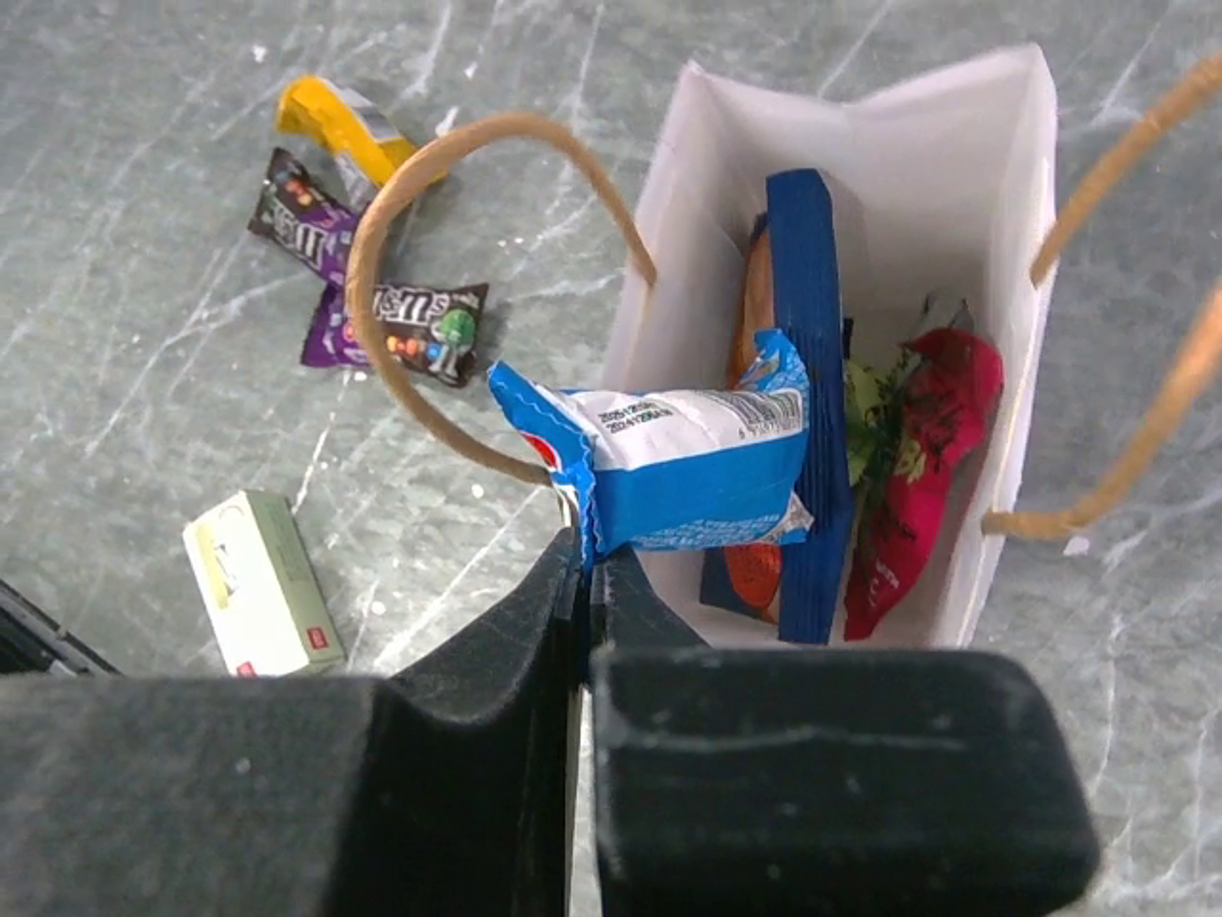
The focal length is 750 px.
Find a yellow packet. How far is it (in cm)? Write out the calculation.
Position in the image: (319, 109)
Edges: (323, 148), (371, 102)
Apparent size = sqrt((371 - 323)**2 + (148 - 102)**2) = 66 px
Real size ~ 4.1 cm
Distance = focal length * real size / apparent size = 750 * 4.1 / 66 = 46.6 cm
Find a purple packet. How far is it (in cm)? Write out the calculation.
Position in the image: (298, 214)
Edges: (288, 248), (325, 191)
Apparent size = sqrt((325 - 288)**2 + (248 - 191)**2) = 68 px
Real size ~ 4.3 cm
Distance = focal length * real size / apparent size = 750 * 4.3 / 68 = 47.4 cm
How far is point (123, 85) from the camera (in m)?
0.572
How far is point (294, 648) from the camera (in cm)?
42.0
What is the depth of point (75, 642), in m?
0.531
